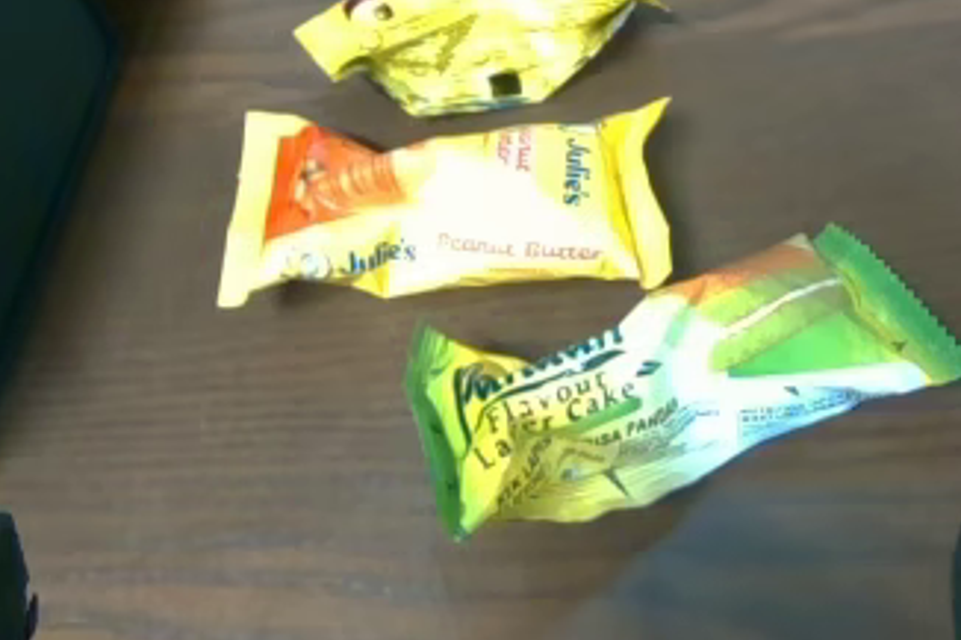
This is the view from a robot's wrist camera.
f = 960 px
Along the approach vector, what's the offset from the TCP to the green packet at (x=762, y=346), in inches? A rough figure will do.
About 4in
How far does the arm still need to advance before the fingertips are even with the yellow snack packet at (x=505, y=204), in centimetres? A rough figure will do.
About 16cm
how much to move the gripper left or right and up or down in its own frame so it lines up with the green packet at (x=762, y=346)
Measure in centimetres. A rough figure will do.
Right by 6cm and down by 4cm
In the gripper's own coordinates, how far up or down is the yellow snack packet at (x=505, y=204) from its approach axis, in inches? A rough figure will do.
Down by 1in
